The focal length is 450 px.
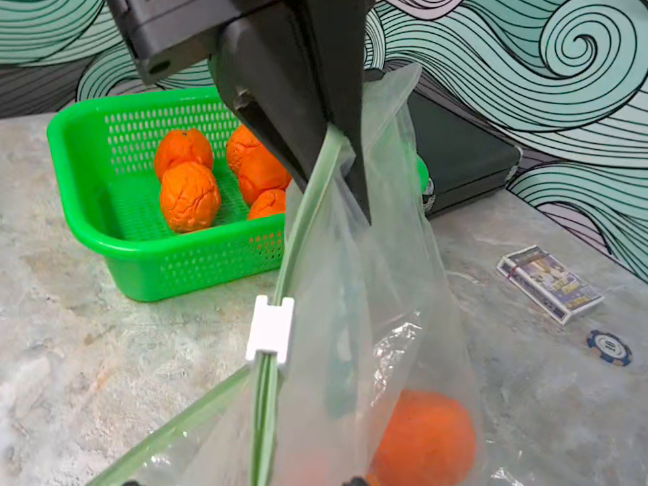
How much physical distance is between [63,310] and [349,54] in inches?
14.05

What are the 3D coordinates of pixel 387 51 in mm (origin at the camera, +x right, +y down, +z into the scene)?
(101, -314, 832)

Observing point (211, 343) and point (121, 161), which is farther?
point (121, 161)

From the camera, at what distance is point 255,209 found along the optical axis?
49.0cm

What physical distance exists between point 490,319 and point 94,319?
0.406 meters

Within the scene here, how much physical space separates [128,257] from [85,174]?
0.174 metres

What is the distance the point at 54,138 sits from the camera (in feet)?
1.351

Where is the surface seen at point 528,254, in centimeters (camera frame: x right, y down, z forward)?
(24.1, 1.3, 61.6)

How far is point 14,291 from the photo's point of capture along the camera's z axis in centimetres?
37.5

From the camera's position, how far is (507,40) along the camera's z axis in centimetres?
69.3

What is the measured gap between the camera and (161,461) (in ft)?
0.982

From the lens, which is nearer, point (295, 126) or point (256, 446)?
point (256, 446)

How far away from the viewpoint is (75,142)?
1.477 feet

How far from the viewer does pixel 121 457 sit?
0.924ft

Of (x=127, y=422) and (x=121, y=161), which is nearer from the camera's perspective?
(x=127, y=422)

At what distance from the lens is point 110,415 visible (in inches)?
12.68

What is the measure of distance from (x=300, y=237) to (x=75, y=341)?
313 millimetres

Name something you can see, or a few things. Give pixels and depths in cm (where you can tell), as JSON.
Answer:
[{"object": "zip strip", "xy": [309, 200], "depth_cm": 14.3}, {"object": "zip-top bag", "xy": [363, 282]}]
